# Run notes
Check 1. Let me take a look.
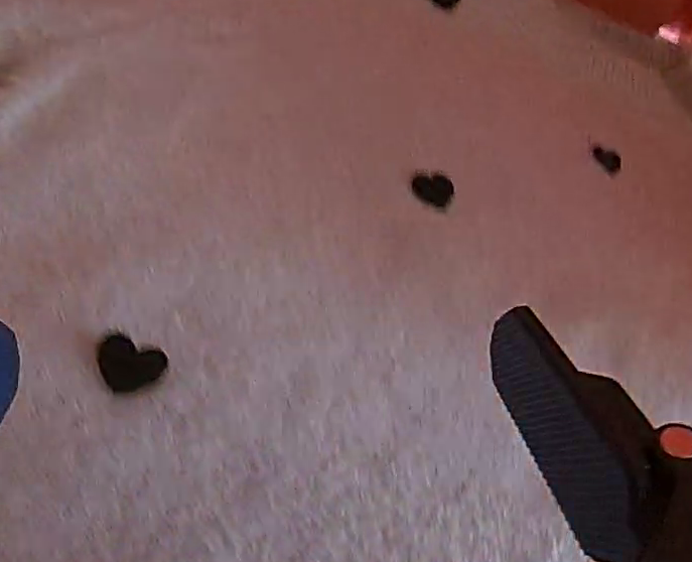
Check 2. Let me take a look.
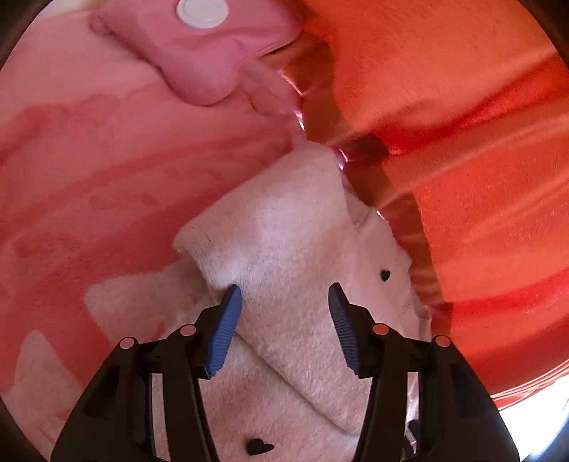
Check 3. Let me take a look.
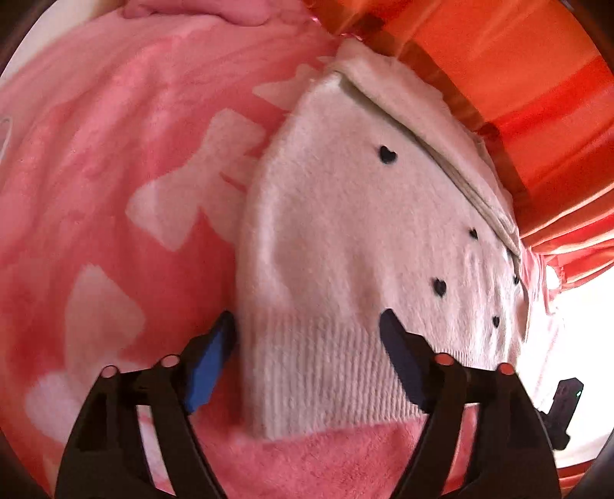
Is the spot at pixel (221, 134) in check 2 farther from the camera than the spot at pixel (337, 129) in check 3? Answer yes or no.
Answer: No
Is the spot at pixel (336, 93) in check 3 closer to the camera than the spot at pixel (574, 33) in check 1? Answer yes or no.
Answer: Yes
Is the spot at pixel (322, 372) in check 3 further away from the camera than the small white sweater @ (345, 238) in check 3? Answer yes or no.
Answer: No
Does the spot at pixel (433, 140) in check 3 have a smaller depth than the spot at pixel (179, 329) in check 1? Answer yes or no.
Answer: No
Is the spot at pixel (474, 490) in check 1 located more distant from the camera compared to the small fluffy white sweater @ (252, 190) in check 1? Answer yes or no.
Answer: No
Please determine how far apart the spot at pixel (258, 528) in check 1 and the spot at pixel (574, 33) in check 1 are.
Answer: 29.1cm
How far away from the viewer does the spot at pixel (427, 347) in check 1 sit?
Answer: 18.6cm
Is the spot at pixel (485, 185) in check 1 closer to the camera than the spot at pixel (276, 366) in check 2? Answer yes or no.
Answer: No
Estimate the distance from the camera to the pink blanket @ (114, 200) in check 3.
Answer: 11.0cm
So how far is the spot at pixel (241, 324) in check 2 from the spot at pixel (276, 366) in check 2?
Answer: 3.7cm
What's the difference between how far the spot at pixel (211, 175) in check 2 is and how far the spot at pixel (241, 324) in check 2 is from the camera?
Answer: 3.5cm
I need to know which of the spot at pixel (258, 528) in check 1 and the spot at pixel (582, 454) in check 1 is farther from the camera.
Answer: The spot at pixel (258, 528) in check 1
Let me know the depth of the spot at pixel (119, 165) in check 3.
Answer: 11.4cm
